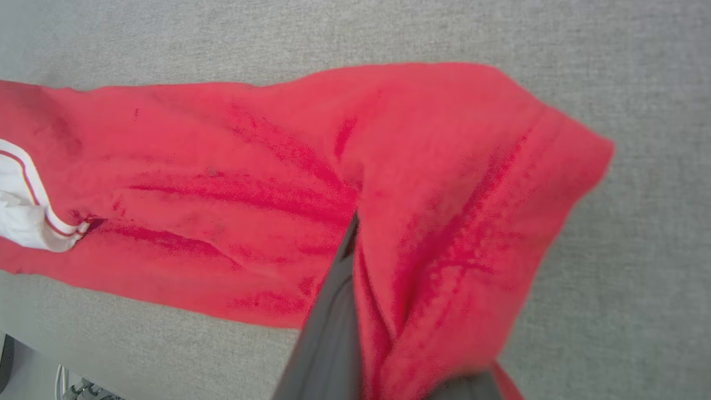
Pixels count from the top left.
garment (x, y) ... (220, 172)
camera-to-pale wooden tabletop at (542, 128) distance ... Pale wooden tabletop not visible.
the spot at (446, 59) camera depth ... 15.1 cm.
